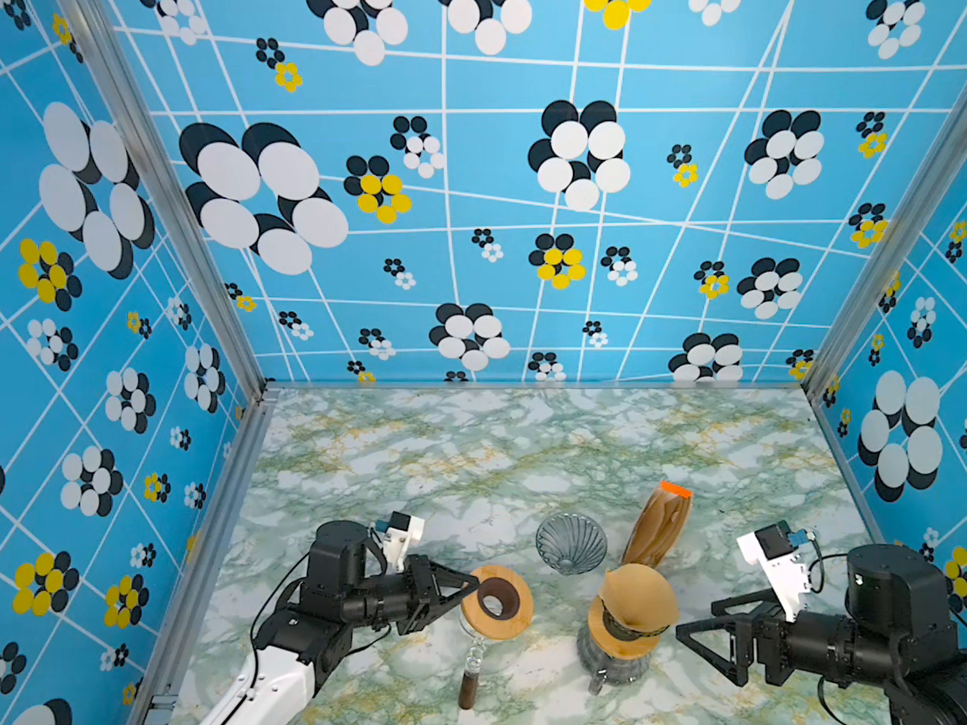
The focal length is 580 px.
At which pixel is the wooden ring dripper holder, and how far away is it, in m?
(621, 645), 0.781 m
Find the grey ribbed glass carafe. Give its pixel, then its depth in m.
(605, 667), 0.790 m
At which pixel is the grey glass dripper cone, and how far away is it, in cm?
(568, 543), 95.2 cm
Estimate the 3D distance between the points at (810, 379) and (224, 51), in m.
1.194
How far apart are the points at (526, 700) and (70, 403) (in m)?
0.729
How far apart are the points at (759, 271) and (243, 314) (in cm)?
97.4
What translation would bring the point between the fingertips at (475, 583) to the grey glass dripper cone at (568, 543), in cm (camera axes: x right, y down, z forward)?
14.5, -2.0, 18.3
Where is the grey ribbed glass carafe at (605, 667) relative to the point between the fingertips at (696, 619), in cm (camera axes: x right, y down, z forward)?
-7.5, 11.0, 14.4
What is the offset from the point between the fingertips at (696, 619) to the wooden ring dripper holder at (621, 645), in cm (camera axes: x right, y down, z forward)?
-5.4, 7.7, 13.5
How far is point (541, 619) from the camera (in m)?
0.914
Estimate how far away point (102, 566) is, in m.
0.791
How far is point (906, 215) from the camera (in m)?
0.946
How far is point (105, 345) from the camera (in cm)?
78.7
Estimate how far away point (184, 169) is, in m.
0.912
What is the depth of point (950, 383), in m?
0.901
